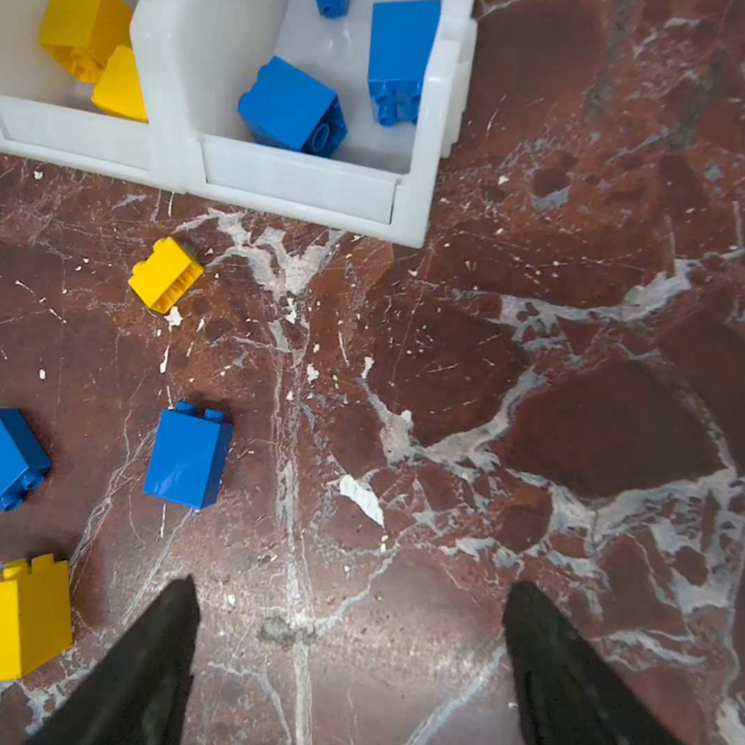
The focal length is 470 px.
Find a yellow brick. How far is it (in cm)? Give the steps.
Location: (165, 274)
Edges: (141, 299), (185, 252)
Apparent span = sqrt((185 - 141)^2 + (299 - 252)^2) = 64 px
True span: about 3.2 cm
Depth = focal length * true span / apparent span = 470 * 3.2 / 64 = 23.5 cm
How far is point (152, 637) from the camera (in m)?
0.076
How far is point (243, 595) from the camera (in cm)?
22.6
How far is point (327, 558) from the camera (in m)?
0.222
